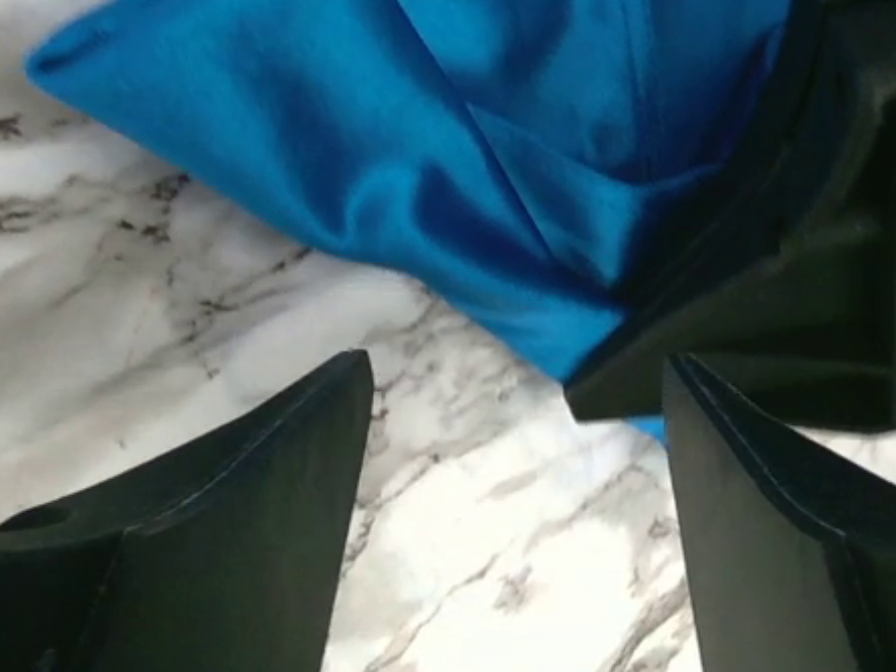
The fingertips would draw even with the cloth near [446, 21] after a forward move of 5.8 cm.
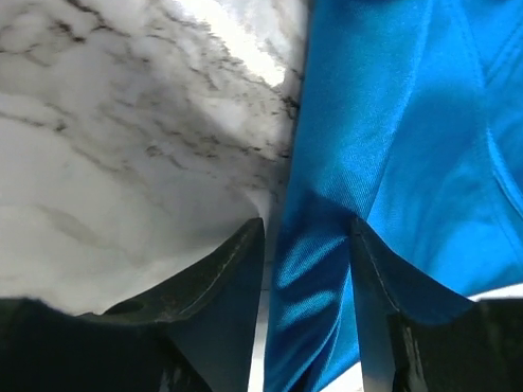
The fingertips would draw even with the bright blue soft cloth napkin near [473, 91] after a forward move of 5.7 cm.
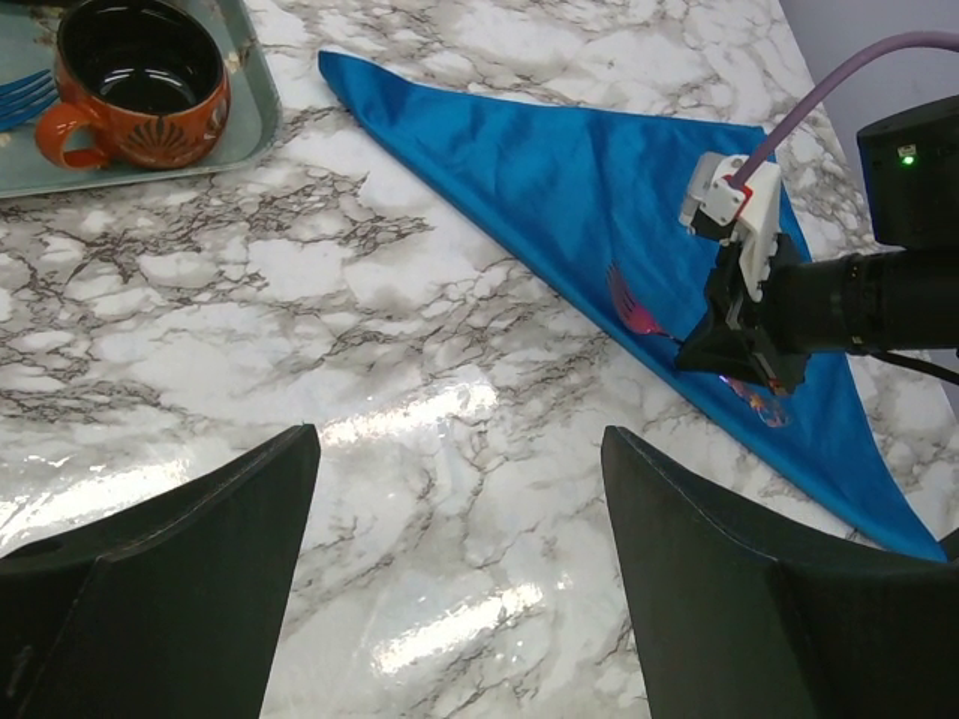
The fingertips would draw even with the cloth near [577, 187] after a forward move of 34.1 cm.
